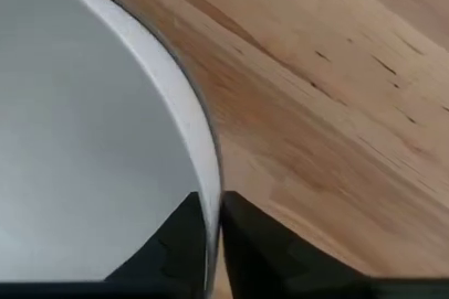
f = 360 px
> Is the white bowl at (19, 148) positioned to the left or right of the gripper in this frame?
Left.
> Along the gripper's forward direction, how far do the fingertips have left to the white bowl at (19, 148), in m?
Estimated 0.037m.
